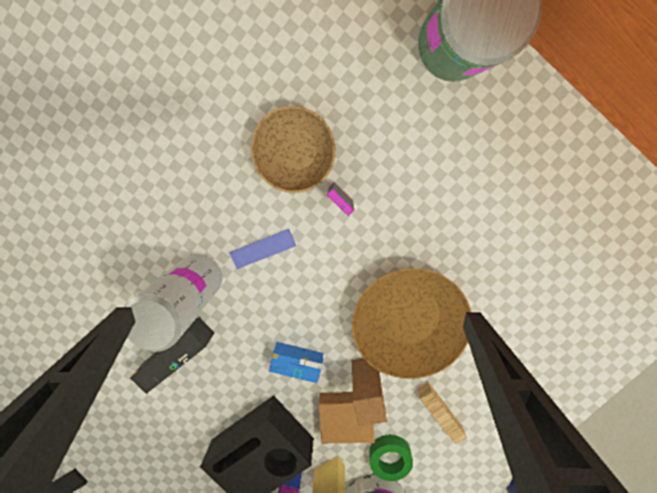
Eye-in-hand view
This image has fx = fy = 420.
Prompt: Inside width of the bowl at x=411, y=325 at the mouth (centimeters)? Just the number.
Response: 12.5

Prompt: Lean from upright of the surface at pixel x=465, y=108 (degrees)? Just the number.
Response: 90

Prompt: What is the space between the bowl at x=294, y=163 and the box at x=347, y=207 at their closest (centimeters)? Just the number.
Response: 1.0

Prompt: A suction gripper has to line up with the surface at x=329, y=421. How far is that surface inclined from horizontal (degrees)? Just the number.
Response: 0

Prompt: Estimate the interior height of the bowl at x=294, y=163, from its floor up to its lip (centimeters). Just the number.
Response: 3.0

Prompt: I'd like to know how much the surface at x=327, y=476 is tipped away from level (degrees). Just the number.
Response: 90

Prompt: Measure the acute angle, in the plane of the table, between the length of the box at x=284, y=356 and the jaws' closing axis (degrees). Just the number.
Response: 13

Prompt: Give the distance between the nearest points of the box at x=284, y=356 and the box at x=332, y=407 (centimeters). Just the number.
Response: 2.9

